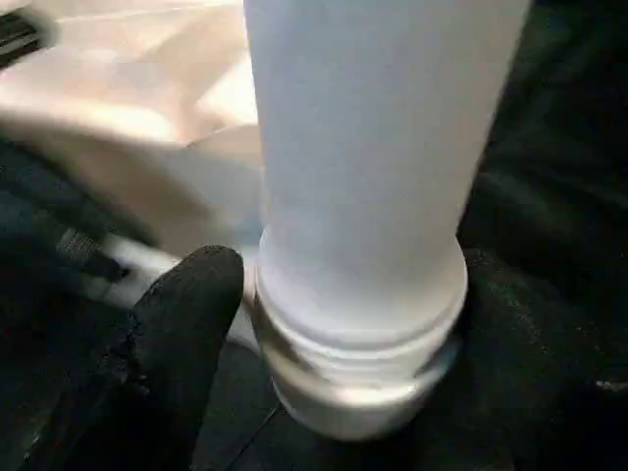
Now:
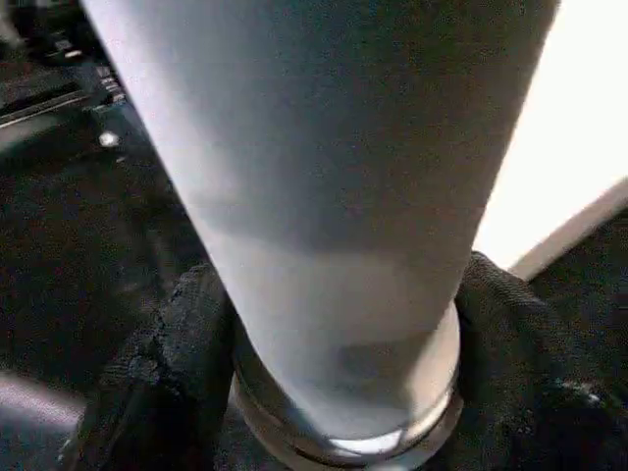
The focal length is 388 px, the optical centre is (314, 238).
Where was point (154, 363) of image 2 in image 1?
on the gripper
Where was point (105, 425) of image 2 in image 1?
on the gripper
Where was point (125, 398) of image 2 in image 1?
on the gripper
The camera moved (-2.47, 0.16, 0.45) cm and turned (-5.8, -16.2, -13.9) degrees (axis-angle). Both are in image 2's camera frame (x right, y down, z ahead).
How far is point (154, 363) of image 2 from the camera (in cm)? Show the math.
In image 1: it moves with the camera, so can't triangulate
Depth ≈ 6.7 cm
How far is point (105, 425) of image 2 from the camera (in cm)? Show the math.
In image 1: it moves with the camera, so can't triangulate
Depth ≈ 5.8 cm
